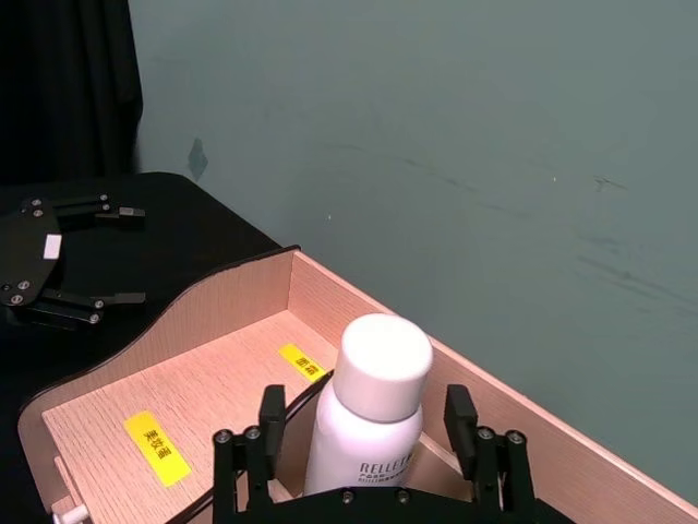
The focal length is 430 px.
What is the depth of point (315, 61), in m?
0.487
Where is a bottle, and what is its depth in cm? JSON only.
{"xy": [366, 430], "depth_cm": 15.8}
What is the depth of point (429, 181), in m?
0.419
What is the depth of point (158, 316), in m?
0.261
